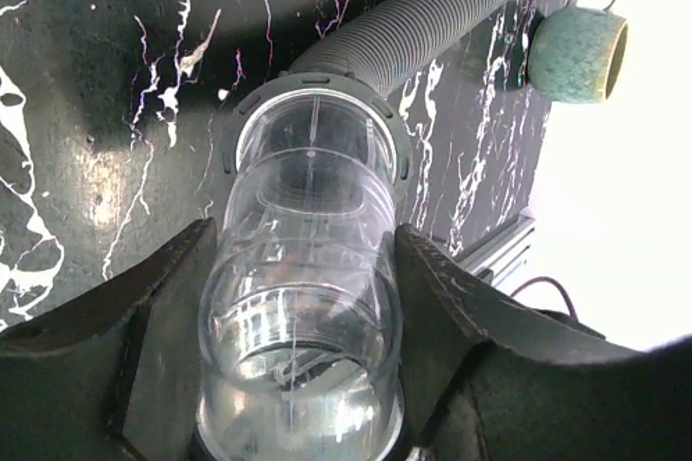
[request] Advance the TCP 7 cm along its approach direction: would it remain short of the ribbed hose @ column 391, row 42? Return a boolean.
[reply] true
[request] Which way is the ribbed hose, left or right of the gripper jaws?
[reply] right
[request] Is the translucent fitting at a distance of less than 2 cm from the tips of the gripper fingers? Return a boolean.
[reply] false
